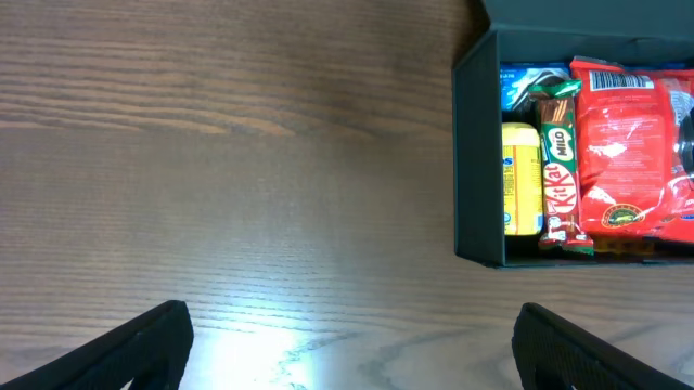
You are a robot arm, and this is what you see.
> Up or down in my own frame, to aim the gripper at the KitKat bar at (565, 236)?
It's down in the gripper's frame.
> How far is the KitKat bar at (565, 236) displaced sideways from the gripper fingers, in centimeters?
17 cm right, roughly.
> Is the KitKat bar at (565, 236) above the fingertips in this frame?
Yes.
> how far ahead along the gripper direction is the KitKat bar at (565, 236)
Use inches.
7 in in the pointing direction.
